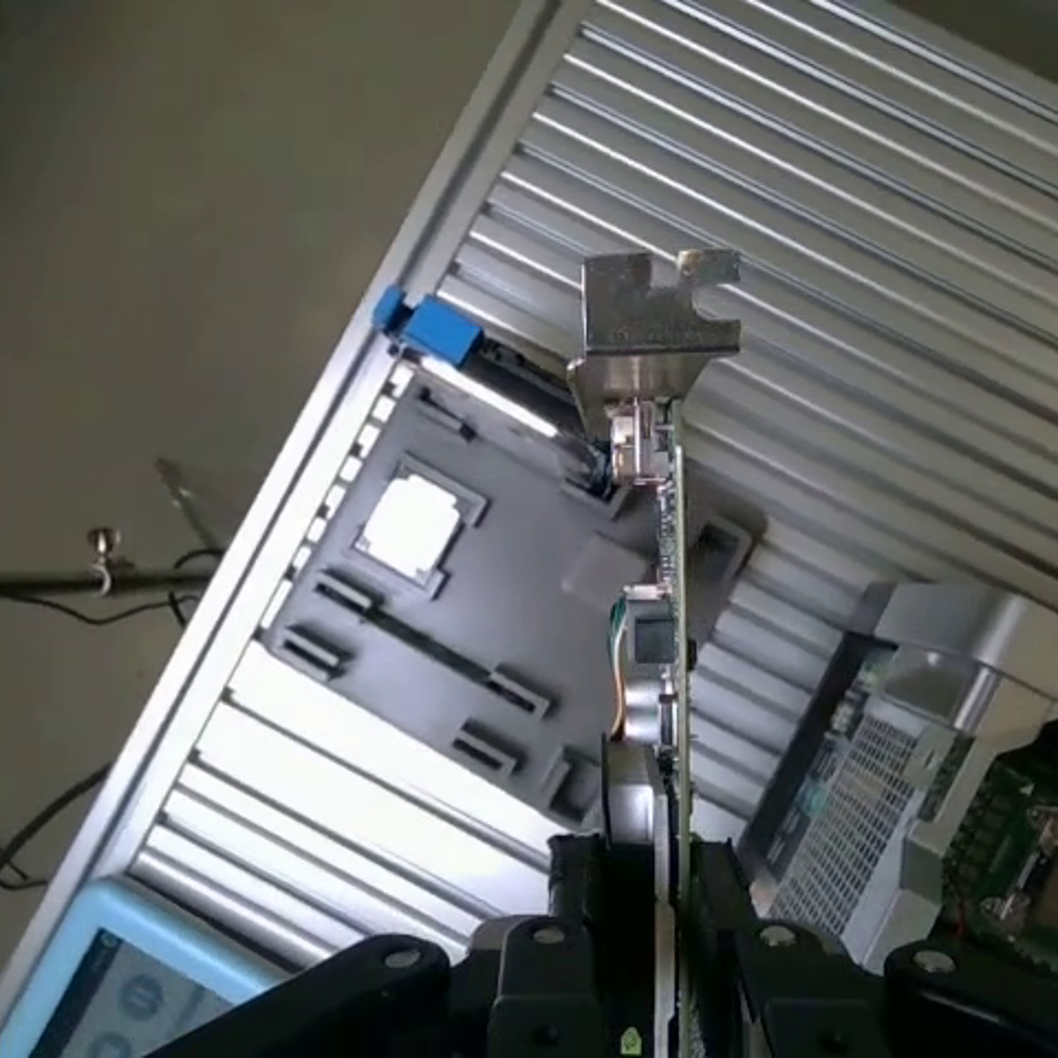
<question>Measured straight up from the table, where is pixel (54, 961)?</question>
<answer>Roughly 35 millimeters.</answer>
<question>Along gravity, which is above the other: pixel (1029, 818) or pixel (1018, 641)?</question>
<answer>Pixel (1018, 641).</answer>
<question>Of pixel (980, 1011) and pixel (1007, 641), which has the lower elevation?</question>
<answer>Pixel (1007, 641).</answer>
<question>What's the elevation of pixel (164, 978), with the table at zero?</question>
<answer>Roughly 34 millimeters.</answer>
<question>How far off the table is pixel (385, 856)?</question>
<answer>Roughly 0 millimeters.</answer>
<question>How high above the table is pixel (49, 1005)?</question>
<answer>Roughly 36 millimeters.</answer>
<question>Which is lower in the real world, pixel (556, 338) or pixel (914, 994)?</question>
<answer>Pixel (556, 338).</answer>
